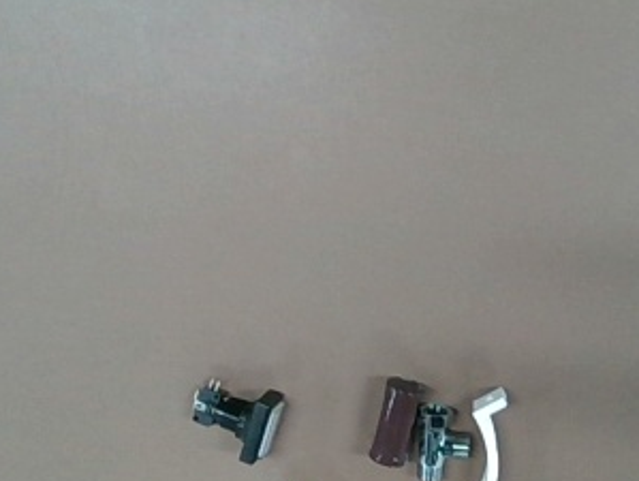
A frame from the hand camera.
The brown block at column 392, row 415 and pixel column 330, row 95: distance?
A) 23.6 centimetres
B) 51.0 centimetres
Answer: A
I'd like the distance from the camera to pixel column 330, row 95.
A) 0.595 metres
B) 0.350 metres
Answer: A
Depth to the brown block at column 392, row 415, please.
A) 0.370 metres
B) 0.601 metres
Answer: B
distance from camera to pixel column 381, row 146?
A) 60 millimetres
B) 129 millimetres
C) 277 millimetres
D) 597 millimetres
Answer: D
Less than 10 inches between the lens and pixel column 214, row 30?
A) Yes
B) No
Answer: B
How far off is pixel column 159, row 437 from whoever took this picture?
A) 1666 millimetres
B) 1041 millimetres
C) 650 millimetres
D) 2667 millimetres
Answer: C
